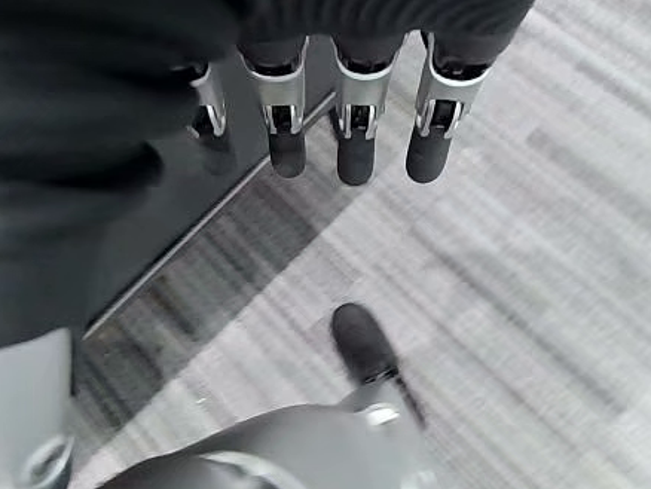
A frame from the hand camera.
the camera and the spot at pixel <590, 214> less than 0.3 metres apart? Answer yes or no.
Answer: No.
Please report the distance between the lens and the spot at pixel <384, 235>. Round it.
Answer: 0.63 metres.
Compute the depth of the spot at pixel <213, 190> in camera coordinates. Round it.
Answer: 0.40 metres.
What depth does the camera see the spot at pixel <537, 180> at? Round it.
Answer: 0.62 metres.
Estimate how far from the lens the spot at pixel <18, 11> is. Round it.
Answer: 0.05 metres.
